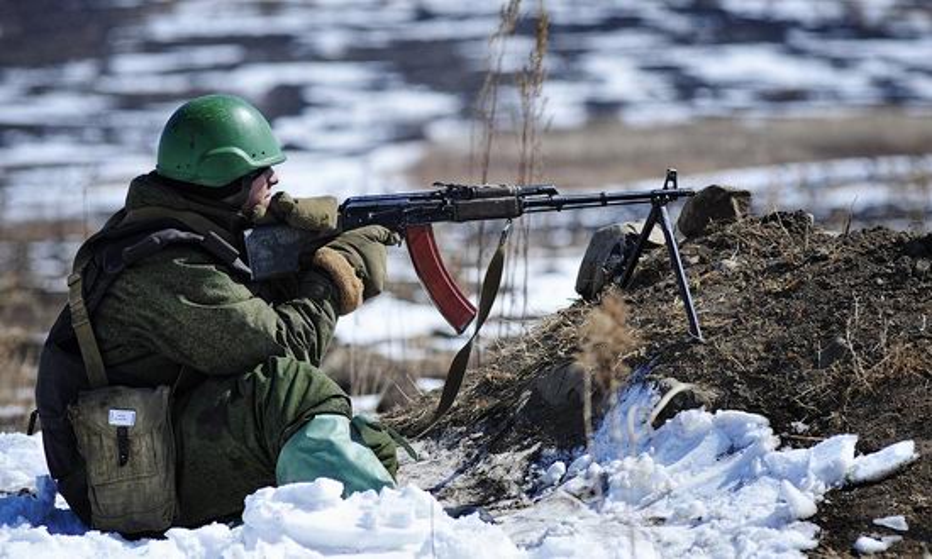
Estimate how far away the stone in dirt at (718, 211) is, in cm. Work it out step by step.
Edges: (676, 224), (751, 193)
Real span ~ 30.7 cm
Span in the image = sqrt((751 - 676)**2 + (224 - 193)**2) = 81 px
Focal length ~ 3330 px
Depth = focal length * real span / span in the image = 3330 * 30.7 / 81 = 1262.1 cm
